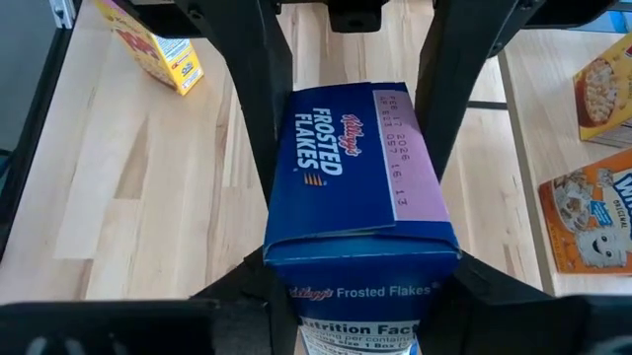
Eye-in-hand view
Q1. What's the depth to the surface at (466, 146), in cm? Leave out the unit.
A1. 44.5

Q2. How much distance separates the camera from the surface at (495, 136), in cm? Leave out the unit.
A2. 45.4

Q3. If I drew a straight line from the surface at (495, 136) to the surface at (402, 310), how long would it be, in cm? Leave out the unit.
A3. 44.8

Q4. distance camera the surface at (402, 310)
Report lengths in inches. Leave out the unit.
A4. 3.1

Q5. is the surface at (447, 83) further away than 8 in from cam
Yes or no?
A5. no

